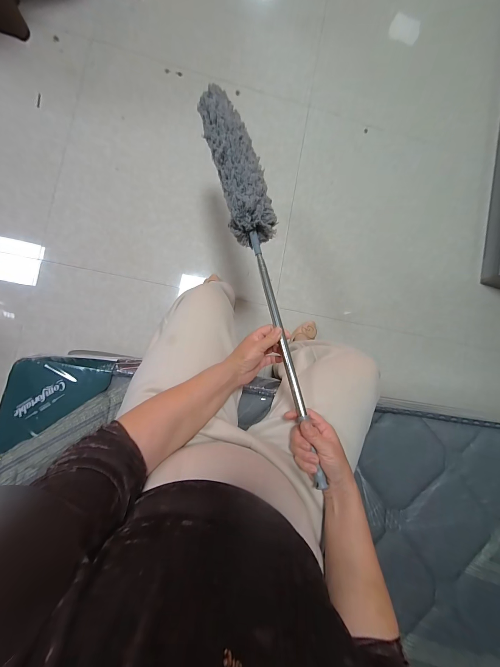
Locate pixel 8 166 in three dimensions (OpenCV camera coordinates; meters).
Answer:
(-0.736, -0.510, 0.871)

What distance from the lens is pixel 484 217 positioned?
3.497 feet

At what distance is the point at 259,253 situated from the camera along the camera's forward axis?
21.05 inches

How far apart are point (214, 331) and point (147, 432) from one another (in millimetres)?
198

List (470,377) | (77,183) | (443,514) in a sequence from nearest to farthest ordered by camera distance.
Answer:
(443,514), (77,183), (470,377)

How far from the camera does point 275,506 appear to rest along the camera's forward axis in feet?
1.21

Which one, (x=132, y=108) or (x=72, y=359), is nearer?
(x=72, y=359)

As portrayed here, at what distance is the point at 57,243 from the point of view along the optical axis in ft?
2.88

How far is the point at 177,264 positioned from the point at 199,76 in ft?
2.12

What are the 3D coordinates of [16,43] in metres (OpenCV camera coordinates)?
(-0.711, -0.880, 0.867)

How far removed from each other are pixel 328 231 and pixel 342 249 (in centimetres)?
8.4

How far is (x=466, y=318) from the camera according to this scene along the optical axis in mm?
1017

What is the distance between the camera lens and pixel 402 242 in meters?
1.03

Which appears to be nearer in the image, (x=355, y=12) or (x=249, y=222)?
(x=249, y=222)

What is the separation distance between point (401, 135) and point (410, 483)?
45.28 inches

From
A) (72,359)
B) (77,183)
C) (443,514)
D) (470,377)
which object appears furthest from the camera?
(470,377)

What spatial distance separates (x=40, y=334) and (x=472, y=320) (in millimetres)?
1422

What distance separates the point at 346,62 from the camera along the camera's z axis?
103.4cm

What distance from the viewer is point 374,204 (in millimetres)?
1040

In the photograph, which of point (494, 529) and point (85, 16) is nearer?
point (494, 529)

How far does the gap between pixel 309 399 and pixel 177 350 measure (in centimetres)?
24.2

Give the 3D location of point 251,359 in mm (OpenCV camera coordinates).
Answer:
(2, 41, 459)

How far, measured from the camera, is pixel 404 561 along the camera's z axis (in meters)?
0.54
